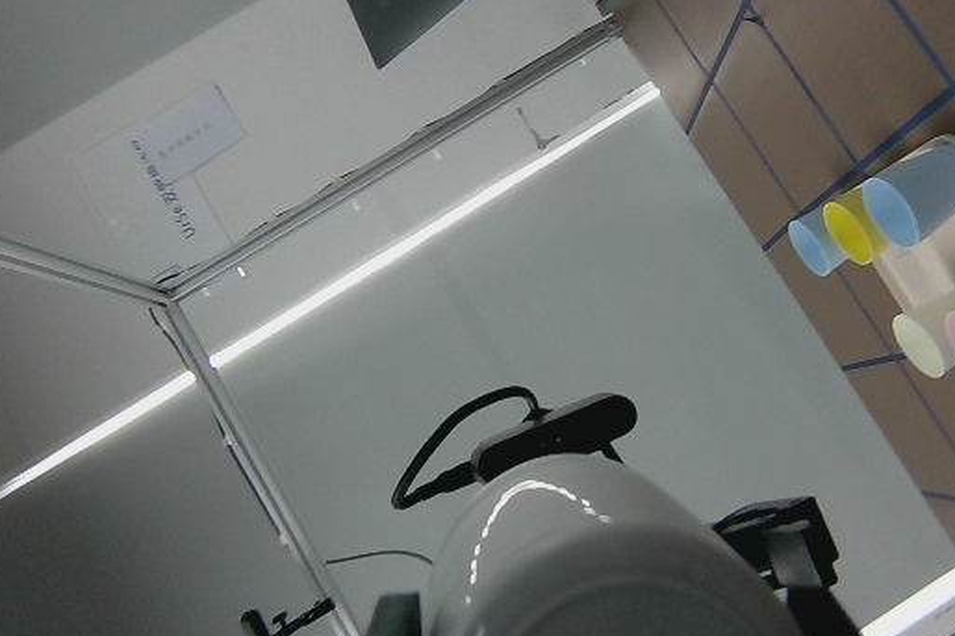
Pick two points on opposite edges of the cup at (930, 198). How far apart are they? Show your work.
Actual span ≈ 6.5 cm
Edges: (905, 160), (945, 220)
Span in pixels = √((945 − 905)² + (220 − 160)²) = 72 px
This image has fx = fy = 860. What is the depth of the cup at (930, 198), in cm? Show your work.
Distance from the camera = focal length × actual span ÷ span in pixels = 860 × 6.5 ÷ 72 = 77.6 cm
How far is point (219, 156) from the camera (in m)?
2.782
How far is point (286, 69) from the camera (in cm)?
281.0
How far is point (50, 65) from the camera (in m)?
2.818
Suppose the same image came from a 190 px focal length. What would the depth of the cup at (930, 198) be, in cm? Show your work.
Distance from the camera = focal length × actual span ÷ span in pixels = 190 × 6.5 ÷ 72 = 17.2 cm
